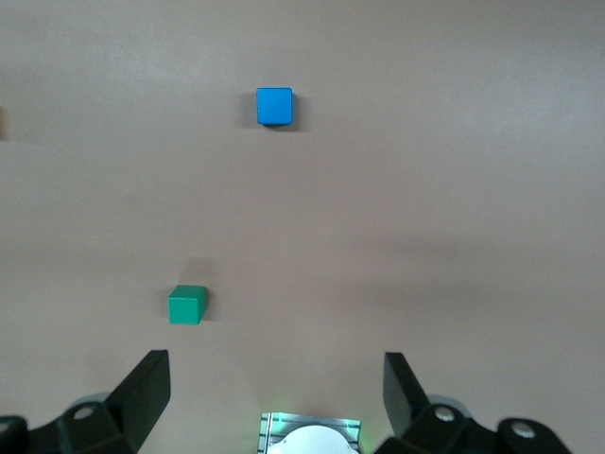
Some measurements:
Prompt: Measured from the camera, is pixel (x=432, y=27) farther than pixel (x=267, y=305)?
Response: no

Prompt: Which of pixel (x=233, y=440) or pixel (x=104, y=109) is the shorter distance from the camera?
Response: pixel (x=104, y=109)

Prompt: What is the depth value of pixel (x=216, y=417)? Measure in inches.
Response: 28.0 inches

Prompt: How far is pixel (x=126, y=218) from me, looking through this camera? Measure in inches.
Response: 23.9 inches

